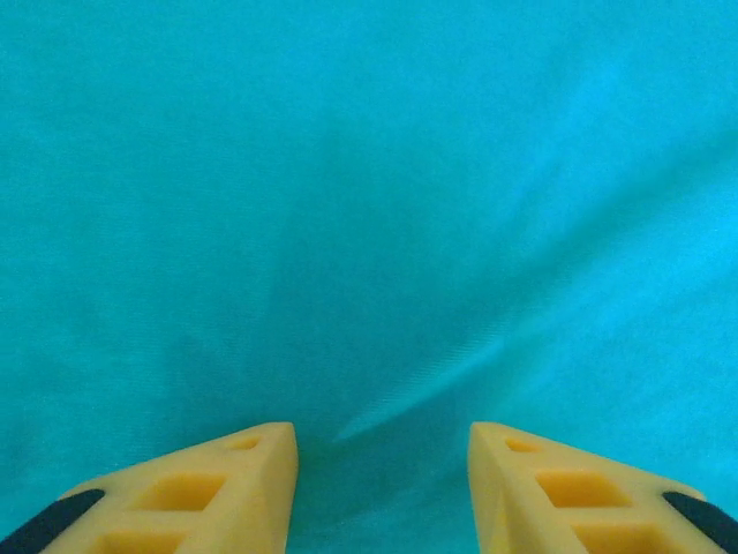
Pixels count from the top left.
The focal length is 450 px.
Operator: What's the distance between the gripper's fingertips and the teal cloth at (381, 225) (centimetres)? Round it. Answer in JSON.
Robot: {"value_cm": 5}
